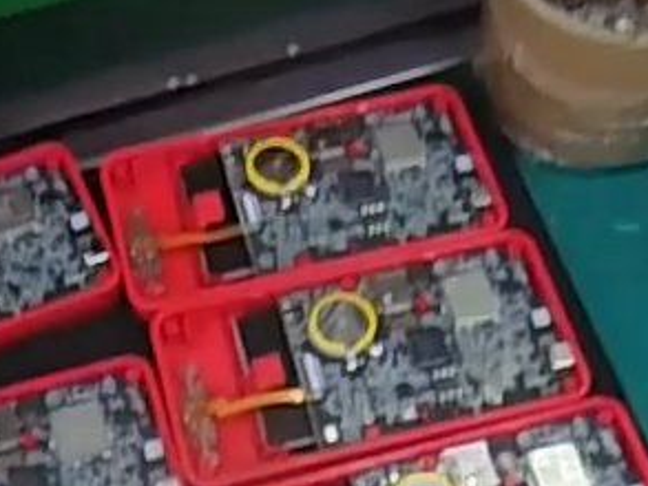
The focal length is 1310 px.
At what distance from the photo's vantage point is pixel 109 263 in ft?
1.363

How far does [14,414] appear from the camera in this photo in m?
0.385

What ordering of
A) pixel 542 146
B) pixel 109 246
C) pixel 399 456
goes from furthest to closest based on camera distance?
pixel 542 146
pixel 109 246
pixel 399 456

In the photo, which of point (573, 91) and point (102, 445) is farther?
point (573, 91)

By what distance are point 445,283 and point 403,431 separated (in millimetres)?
53

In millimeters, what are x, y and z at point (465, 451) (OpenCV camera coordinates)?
(41, 60, 376)

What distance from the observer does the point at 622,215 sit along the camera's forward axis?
1.464 feet

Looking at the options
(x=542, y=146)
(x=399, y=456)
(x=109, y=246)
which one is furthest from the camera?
(x=542, y=146)

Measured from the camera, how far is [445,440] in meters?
0.379

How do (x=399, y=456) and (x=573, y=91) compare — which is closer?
(x=399, y=456)

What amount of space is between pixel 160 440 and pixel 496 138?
0.162 metres

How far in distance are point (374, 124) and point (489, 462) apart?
0.128m

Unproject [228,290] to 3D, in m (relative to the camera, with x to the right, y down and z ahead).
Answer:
(-0.030, 0.015, 0.408)

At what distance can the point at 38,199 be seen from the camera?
429mm

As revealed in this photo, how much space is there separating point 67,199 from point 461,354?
0.454ft

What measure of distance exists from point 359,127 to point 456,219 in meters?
0.048

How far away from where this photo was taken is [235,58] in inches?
19.33

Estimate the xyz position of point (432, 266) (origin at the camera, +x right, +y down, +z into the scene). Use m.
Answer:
(0.034, 0.007, 0.413)

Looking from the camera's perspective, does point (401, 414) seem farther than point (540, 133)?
No

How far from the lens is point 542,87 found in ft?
1.413

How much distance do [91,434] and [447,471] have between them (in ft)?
0.344

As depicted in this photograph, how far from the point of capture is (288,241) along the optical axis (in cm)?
41.7

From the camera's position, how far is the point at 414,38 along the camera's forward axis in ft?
1.591
